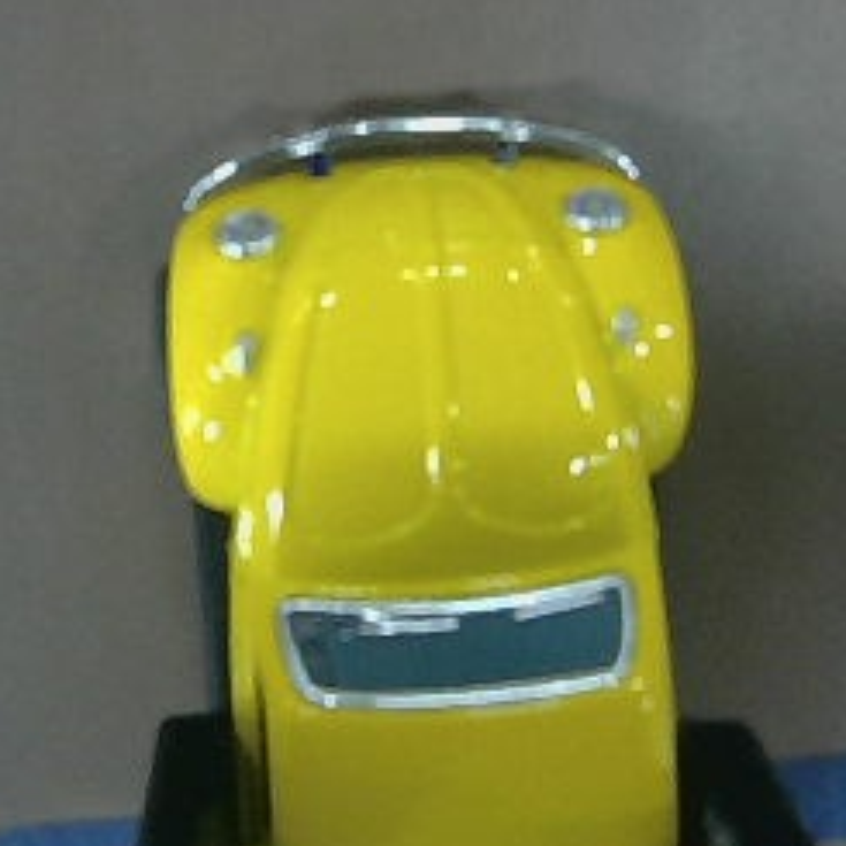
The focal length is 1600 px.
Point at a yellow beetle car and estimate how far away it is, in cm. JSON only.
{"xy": [433, 364], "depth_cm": 13.6}
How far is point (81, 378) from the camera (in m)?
0.158
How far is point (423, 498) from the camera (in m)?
0.134
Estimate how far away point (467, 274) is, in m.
0.138
